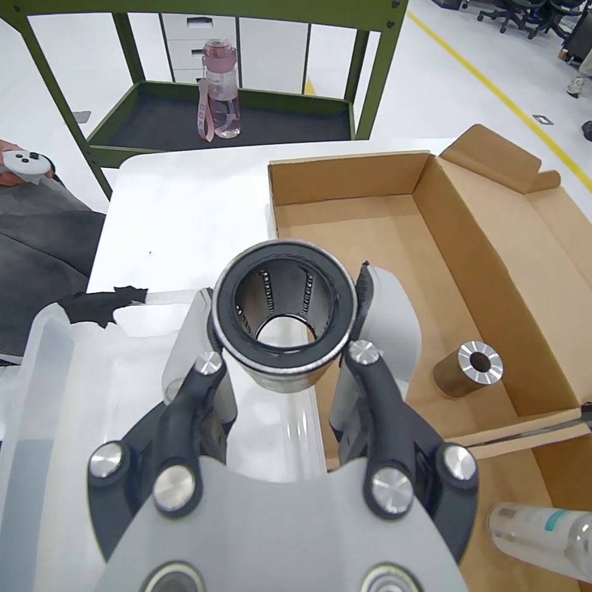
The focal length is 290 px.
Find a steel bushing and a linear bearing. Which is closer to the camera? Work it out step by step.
Steel bushing: at (468, 370), depth ≈ 23.7 cm
Linear bearing: at (281, 372), depth ≈ 9.8 cm
Compare the depths: 9.8 < 23.7
Closer: linear bearing
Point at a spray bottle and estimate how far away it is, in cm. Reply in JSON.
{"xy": [581, 542], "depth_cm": 14.1}
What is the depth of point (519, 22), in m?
2.707
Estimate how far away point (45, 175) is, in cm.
51.0
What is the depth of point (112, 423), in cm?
26.1
